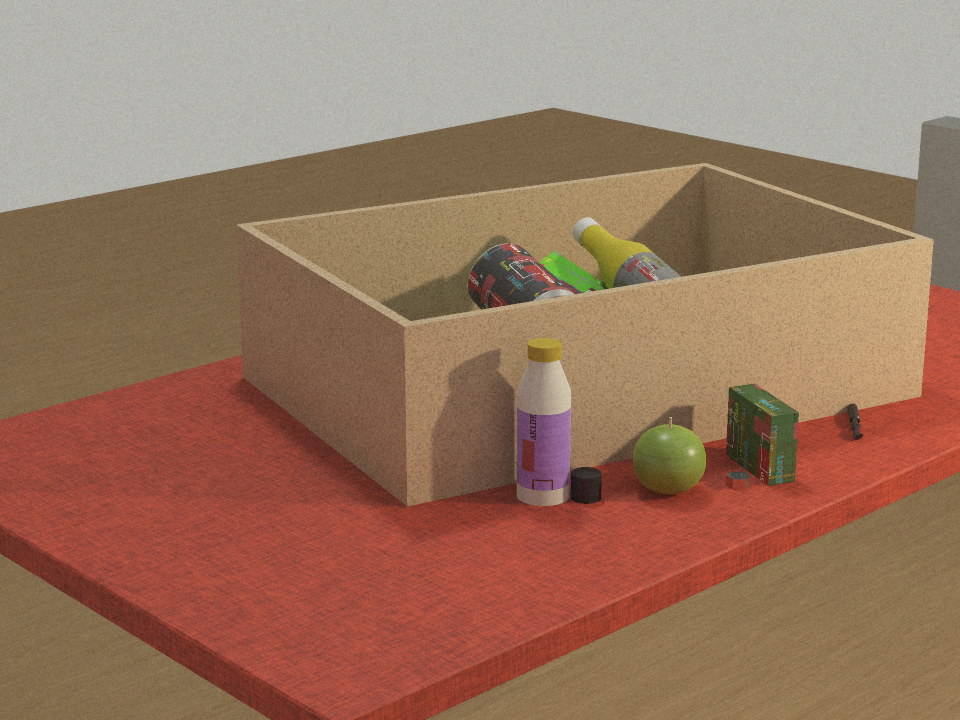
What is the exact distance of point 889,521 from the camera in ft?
12.949

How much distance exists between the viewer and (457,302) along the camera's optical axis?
208.3 centimetres

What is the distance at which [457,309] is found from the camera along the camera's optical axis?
2086 mm

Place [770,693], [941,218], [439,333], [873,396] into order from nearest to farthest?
[439,333] → [873,396] → [770,693] → [941,218]

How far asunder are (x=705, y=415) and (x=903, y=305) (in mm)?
254

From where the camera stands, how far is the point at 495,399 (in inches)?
65.88

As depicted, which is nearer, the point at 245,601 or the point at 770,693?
the point at 245,601

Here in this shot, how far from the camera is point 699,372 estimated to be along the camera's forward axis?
177.9 cm

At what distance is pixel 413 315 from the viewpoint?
2060mm

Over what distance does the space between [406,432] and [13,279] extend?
4300mm

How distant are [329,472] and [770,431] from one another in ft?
1.354

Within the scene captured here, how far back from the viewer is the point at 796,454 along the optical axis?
170.3cm

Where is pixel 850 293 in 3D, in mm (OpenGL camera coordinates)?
(370, 66, -1843)

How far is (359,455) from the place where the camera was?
1.740m

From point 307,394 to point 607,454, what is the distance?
12.15 inches

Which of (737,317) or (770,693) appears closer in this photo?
(737,317)

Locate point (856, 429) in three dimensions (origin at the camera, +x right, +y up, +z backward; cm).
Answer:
(37.1, -6.8, -181.6)

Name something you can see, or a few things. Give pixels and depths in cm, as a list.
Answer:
- nut [738,480]: 169.3 cm
- cylinder [586,485]: 165.9 cm
